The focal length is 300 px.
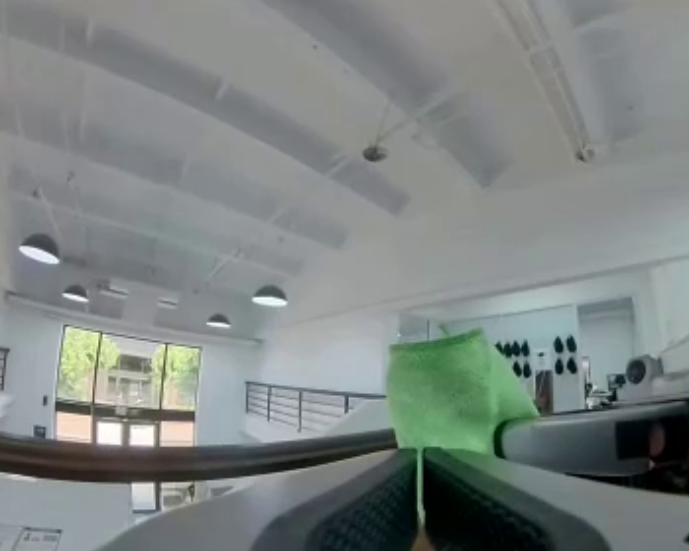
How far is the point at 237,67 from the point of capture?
2578 mm

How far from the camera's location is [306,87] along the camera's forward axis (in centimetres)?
274.2

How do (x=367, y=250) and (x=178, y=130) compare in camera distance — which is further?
(x=367, y=250)

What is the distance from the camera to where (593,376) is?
133.05 inches

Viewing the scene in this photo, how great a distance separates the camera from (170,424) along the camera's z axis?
19.004ft

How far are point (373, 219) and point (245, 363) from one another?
448.5cm

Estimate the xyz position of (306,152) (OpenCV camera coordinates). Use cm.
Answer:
(-47.7, -143.6, 348.1)

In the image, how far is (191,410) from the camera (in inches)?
239.21

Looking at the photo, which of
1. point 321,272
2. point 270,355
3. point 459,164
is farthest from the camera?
point 270,355

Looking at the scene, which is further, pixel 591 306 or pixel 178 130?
pixel 591 306

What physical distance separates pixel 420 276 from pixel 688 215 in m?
3.089

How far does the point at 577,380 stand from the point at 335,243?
4.390 m

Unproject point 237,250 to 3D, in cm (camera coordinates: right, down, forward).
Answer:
(-185.0, -43.4, 522.2)

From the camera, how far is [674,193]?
1712mm

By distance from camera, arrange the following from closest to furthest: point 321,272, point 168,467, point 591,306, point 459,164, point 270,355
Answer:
point 168,467
point 459,164
point 591,306
point 321,272
point 270,355

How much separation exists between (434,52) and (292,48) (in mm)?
1186

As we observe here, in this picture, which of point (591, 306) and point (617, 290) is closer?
point (617, 290)

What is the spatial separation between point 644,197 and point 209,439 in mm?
8272

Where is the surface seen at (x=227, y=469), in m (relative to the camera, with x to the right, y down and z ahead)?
(-0.304, 0.455, 0.638)

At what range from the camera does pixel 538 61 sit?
1721 mm

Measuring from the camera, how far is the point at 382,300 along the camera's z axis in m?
4.213

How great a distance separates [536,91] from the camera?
6.935ft

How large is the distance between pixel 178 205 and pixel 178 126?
1425 mm
